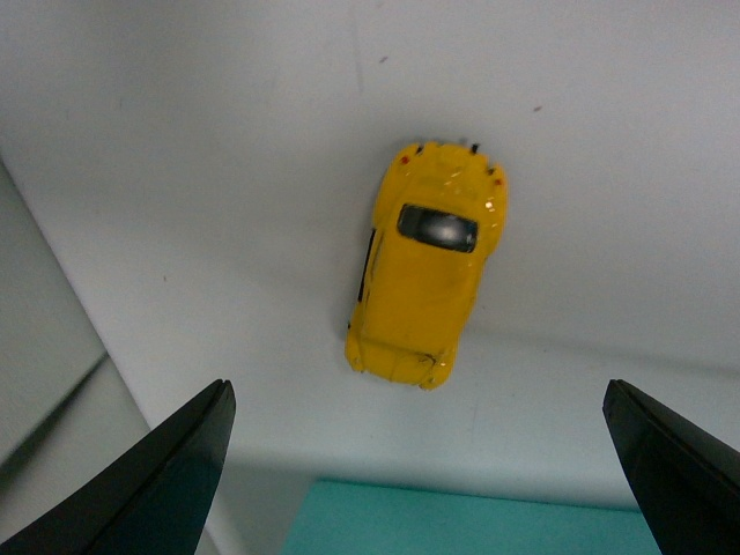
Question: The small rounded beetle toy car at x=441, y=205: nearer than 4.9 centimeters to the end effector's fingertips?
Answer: no

